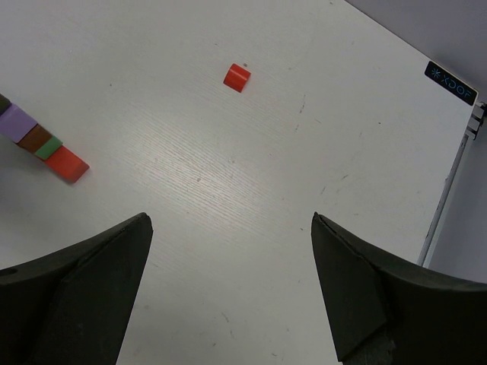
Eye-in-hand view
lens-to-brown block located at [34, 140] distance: 31.9 centimeters
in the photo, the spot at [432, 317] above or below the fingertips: below
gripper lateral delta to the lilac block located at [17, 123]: 22.1 centimeters to the left
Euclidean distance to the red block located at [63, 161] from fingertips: 31.0 centimeters
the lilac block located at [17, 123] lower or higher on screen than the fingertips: higher
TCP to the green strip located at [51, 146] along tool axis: 17.7 centimeters
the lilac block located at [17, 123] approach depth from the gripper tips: 15.2 centimeters
